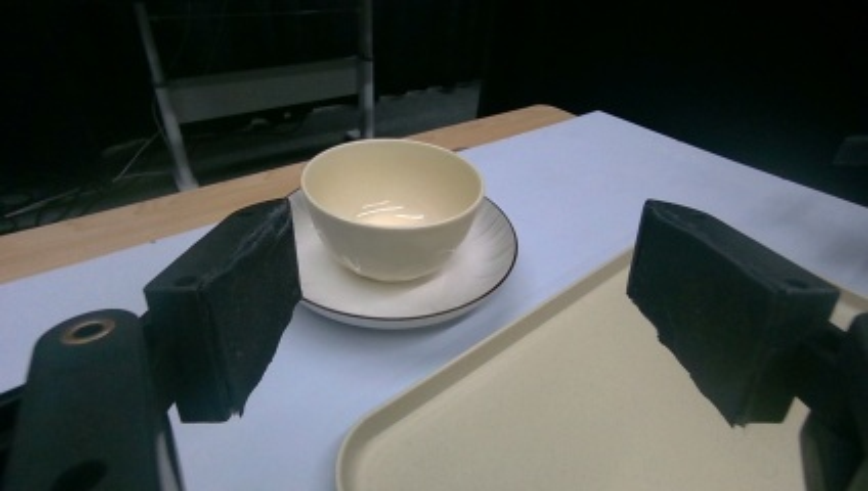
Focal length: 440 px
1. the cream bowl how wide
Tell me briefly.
Just about 10.1 cm.
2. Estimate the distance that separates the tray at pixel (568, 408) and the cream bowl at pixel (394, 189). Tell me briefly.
Roughly 20.2 cm.
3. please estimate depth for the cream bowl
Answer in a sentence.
I'd say 35.2 cm.
